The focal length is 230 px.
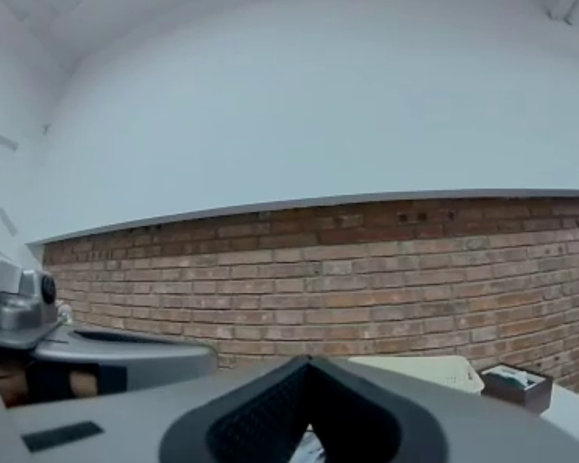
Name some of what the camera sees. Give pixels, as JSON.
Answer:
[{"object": "clothes", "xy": [305, 462]}]

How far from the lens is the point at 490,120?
0.661 metres

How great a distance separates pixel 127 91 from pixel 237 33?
0.658m

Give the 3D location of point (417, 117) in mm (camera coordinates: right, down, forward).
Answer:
(445, -415, 726)

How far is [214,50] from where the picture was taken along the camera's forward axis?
965 millimetres

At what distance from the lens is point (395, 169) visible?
0.710 metres

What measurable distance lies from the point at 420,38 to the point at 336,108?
58.5 centimetres

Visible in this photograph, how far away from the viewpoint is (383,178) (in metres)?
0.713

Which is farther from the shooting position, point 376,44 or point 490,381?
point 376,44

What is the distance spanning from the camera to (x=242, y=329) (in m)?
0.855

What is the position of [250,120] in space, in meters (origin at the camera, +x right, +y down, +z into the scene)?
(-0.152, -0.417, 0.852)

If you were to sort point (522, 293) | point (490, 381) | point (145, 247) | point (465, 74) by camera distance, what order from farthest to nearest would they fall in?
point (145, 247)
point (465, 74)
point (522, 293)
point (490, 381)

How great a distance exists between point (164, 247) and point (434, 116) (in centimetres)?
122.2

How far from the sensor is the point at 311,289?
32.62 inches

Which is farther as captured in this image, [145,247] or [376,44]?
[145,247]

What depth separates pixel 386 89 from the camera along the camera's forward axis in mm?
771

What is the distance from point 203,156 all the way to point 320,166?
1.467 feet

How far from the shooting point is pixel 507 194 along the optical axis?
0.638 metres
